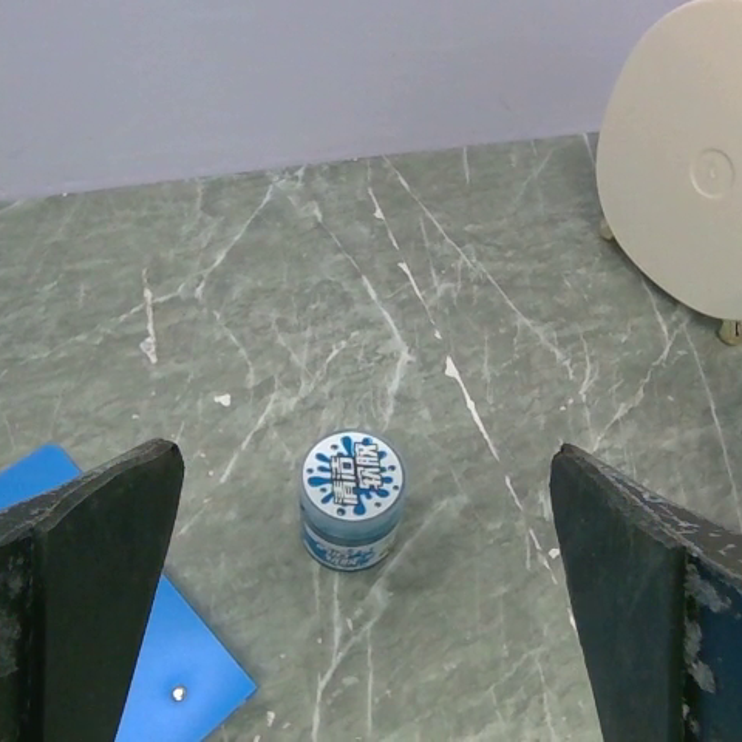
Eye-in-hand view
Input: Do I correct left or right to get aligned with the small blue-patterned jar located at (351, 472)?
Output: Left
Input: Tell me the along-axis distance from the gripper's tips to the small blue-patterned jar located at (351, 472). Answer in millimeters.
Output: Approximately 122 millimeters
